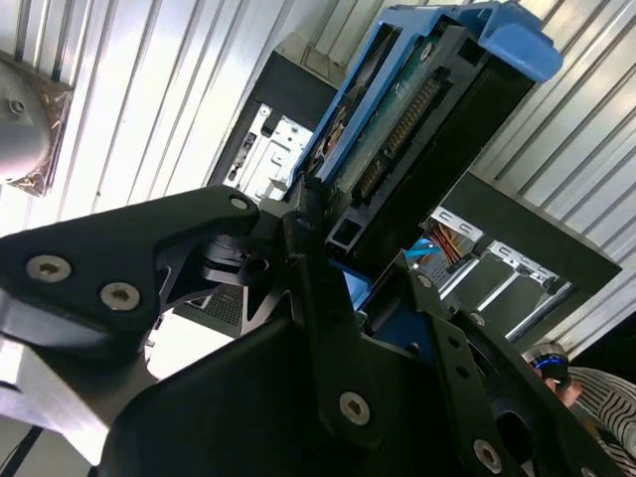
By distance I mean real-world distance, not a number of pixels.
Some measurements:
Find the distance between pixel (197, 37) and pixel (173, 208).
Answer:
~0.400 metres.
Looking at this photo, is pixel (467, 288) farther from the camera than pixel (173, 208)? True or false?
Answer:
True.
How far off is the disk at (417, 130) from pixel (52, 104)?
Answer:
~0.490 metres.
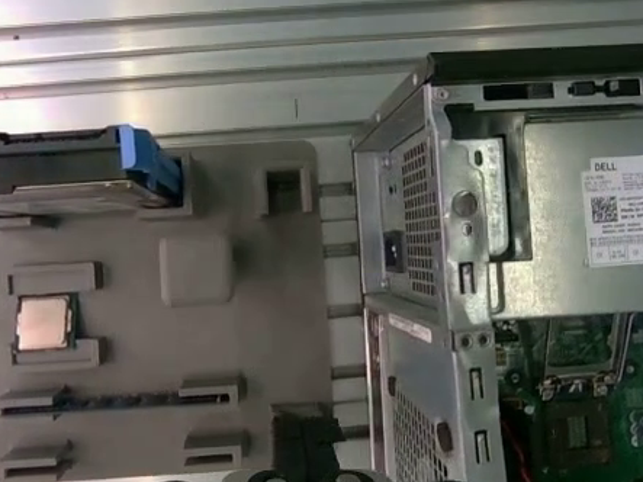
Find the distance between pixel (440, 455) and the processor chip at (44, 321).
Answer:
~0.246 metres.
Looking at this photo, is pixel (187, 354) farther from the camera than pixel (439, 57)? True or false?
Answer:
True.
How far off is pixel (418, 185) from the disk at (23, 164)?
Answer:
~0.183 metres.
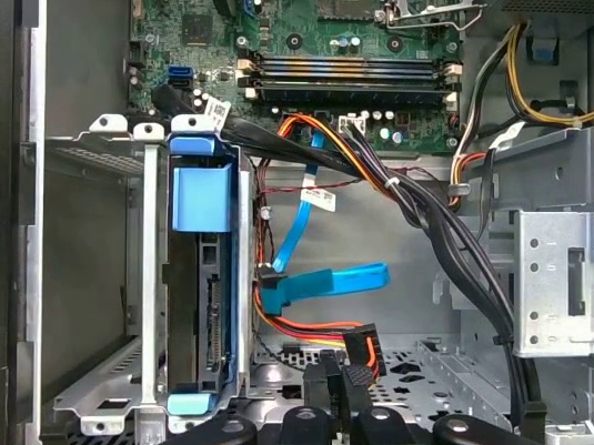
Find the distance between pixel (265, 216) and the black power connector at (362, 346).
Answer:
~0.097 metres.
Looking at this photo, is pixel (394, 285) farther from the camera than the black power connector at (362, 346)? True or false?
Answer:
True.
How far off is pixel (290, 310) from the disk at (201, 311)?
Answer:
~0.161 metres.
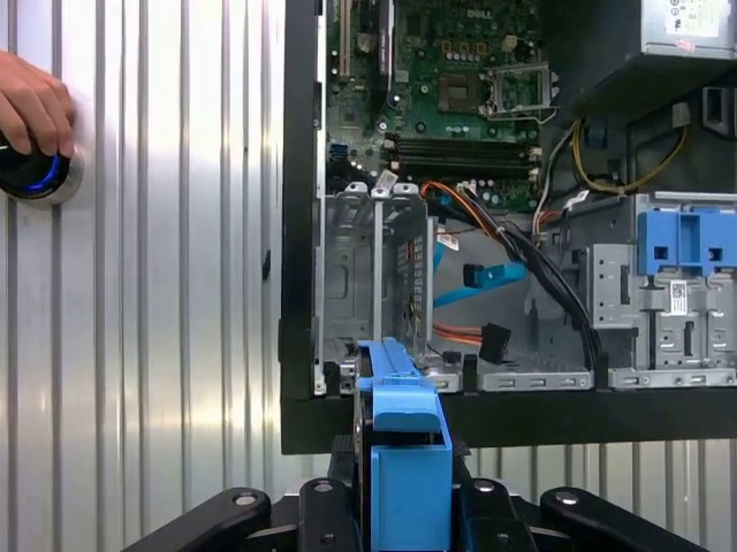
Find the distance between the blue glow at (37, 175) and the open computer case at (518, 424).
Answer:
~0.450 metres.
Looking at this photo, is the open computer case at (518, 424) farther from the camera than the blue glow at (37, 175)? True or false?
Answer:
False.
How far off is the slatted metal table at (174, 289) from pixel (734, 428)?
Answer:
~0.478 metres.
